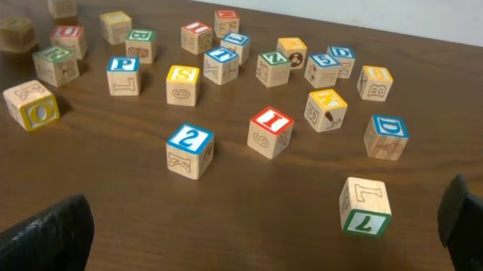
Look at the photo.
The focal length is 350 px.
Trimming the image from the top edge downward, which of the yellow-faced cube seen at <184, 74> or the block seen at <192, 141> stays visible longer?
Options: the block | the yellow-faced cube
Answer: the block
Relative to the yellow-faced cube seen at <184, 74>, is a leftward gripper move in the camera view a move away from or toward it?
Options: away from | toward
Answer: toward
